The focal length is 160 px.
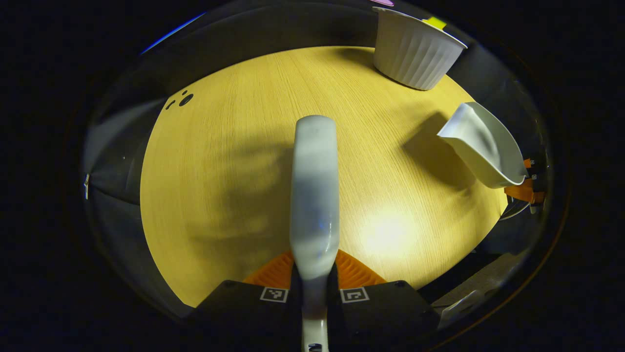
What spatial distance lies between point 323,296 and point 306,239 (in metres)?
0.061

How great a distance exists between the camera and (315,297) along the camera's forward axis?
0.092 metres

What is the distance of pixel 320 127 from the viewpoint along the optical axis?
0.413 feet

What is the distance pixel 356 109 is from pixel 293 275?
0.846 ft

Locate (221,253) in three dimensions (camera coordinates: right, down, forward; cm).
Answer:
(-13.2, 12.4, 17.7)

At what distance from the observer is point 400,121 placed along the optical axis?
0.215 m

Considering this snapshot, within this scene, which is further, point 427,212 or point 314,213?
point 427,212

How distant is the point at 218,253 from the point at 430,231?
1.057 ft

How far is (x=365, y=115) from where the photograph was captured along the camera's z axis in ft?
0.714

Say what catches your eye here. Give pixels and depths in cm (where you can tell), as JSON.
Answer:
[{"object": "small white broom", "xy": [315, 191], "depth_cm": 11.0}, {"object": "wooden desktop", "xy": [234, 161], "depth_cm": 20.5}, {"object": "white dustpan", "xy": [488, 143]}, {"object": "garbage bin", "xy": [415, 48]}]

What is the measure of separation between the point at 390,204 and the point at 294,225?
0.142 meters

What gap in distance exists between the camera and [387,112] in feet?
0.720

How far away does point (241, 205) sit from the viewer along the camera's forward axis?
191mm

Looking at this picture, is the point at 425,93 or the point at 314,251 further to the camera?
the point at 425,93

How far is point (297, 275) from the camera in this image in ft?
0.321

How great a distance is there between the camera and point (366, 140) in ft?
0.682

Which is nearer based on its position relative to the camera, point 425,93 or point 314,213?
point 314,213

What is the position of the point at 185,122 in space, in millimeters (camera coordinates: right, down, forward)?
(-266, -134, 228)
